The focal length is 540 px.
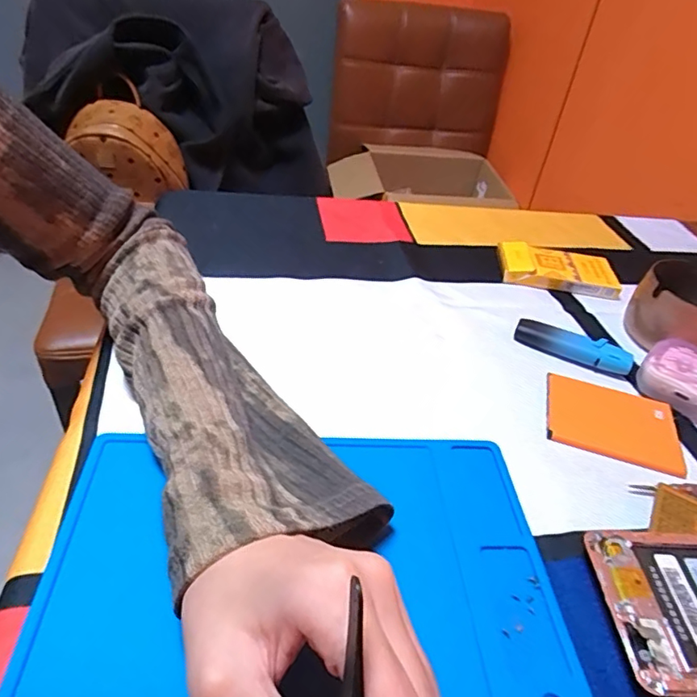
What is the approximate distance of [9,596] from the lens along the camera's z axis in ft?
0.748

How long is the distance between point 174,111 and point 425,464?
0.835m

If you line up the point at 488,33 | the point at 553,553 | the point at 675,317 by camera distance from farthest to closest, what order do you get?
the point at 488,33 → the point at 675,317 → the point at 553,553

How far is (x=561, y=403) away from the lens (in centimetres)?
35.3

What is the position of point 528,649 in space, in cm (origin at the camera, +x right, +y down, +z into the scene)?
(7.8, 13.0, 23.3)

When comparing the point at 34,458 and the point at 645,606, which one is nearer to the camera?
the point at 645,606

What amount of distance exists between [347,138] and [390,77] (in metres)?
0.172

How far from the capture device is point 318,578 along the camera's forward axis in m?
0.160

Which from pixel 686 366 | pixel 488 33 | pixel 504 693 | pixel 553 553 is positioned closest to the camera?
pixel 504 693

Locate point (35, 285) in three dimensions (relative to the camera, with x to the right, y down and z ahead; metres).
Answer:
(-0.994, -0.198, 1.691)

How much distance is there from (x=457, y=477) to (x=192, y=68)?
83.1 centimetres

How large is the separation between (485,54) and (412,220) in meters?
0.908

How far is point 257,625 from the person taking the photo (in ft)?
0.551

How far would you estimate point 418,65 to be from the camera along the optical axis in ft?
4.052

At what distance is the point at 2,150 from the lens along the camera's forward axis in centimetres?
26.1

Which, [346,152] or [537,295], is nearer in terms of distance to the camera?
[537,295]

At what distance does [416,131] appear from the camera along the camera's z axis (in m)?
1.334

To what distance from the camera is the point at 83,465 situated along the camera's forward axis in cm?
27.8

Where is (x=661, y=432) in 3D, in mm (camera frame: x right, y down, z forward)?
(200, 54, 344)

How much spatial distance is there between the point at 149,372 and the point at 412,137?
1219mm

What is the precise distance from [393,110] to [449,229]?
87.3 centimetres

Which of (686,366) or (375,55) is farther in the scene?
(375,55)

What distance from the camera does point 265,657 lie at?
0.540 ft
